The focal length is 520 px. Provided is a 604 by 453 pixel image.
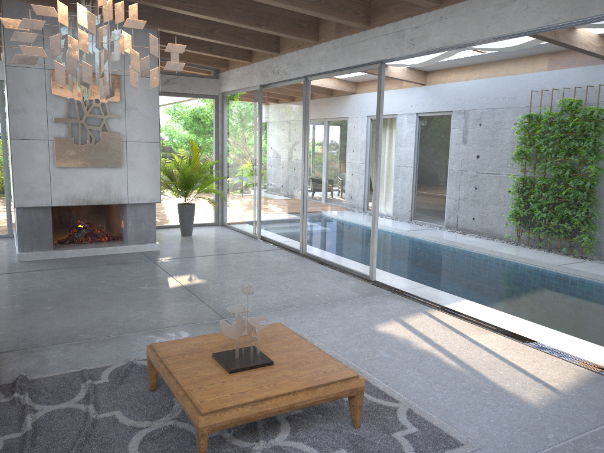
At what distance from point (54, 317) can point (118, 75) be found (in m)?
4.03

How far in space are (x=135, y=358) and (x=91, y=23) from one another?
2.62 meters

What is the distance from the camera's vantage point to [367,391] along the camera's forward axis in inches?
146

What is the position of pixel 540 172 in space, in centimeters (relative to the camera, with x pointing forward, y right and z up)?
(894, 407, 92)

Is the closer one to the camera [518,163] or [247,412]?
[247,412]

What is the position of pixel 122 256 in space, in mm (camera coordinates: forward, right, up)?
(7905, -2705, -450)

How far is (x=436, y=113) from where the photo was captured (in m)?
11.3

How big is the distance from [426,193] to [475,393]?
8451 millimetres

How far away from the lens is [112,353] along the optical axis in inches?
169

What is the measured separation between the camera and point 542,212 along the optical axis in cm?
896

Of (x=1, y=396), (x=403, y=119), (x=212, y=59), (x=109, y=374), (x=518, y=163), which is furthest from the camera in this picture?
(x=403, y=119)

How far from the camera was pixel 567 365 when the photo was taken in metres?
4.26

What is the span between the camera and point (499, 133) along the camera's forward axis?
9901 mm

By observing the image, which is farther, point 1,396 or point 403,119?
point 403,119

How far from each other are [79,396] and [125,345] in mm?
926

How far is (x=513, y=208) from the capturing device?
9.39 metres

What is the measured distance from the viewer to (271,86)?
8.93 m

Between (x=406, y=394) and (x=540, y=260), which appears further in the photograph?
(x=540, y=260)

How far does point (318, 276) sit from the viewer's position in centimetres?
697

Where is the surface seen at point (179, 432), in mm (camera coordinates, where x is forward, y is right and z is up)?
(3128, -732, -1233)

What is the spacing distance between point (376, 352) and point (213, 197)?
23.6 ft

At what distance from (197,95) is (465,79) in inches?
214

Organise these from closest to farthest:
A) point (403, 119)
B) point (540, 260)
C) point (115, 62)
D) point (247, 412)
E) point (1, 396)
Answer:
point (247, 412), point (1, 396), point (115, 62), point (540, 260), point (403, 119)
